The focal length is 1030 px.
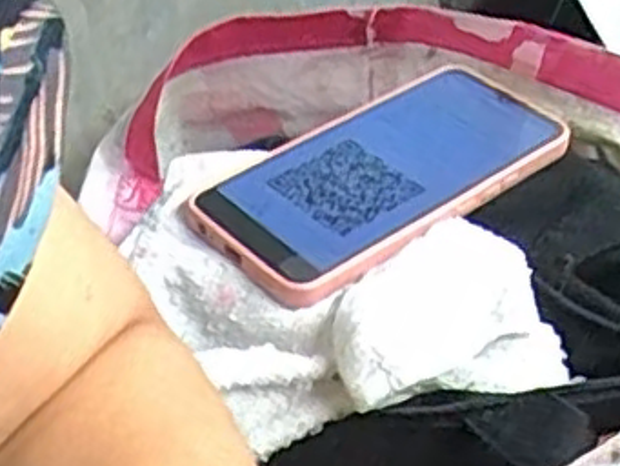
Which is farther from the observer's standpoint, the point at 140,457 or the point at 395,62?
the point at 395,62

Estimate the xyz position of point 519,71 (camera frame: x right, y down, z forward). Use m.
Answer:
(0.108, -0.083, 0.537)

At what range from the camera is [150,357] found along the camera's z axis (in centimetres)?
29.0

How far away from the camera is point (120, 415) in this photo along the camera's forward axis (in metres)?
0.263

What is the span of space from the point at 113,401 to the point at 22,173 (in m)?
0.071

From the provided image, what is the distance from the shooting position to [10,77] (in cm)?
22.7

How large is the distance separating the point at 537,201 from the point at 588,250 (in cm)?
4.4

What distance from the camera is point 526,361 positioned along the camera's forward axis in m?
0.372

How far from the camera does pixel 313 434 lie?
0.377 m

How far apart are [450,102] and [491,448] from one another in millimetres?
203

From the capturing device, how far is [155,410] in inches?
10.50

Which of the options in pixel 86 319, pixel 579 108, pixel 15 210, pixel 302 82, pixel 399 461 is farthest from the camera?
pixel 302 82

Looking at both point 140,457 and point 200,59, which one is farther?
point 200,59

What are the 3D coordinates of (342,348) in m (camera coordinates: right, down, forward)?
(0.012, 0.041, 0.366)

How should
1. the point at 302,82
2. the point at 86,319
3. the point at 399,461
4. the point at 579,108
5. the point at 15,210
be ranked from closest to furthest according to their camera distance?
the point at 15,210 < the point at 86,319 < the point at 399,461 < the point at 579,108 < the point at 302,82

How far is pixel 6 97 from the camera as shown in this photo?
225 millimetres

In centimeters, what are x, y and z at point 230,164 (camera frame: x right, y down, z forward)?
(-3.6, -3.1, 47.0)

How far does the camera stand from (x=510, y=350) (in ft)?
1.219

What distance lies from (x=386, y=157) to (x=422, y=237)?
5.0 centimetres

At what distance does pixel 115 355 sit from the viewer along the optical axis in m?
0.286

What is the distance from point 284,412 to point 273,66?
0.803 feet

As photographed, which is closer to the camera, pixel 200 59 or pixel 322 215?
pixel 322 215

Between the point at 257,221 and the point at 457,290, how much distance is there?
0.291 ft
